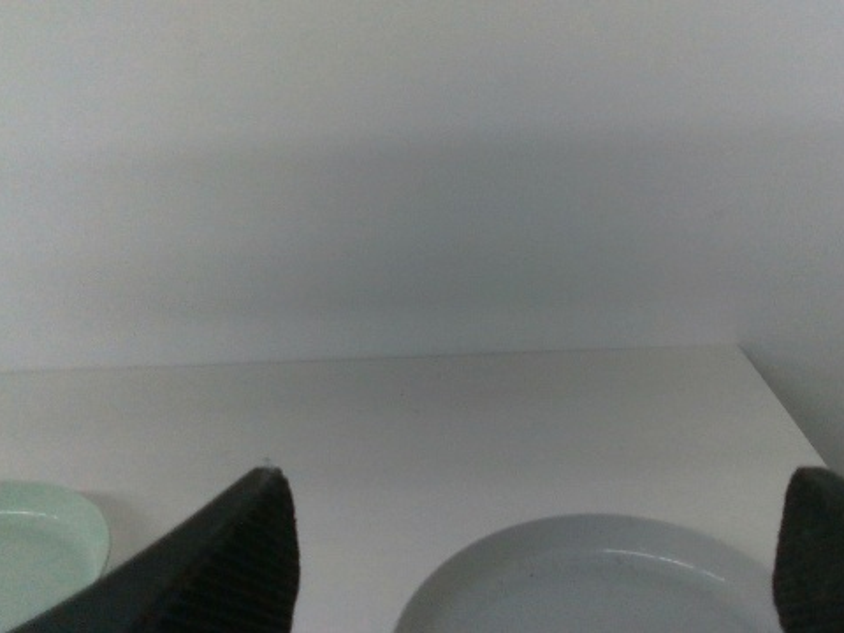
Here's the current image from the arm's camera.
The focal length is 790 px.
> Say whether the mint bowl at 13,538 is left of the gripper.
Yes
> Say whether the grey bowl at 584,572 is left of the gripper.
No
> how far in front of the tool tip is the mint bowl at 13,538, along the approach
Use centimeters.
26.4 centimeters
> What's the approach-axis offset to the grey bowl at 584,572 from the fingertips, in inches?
9.0 inches
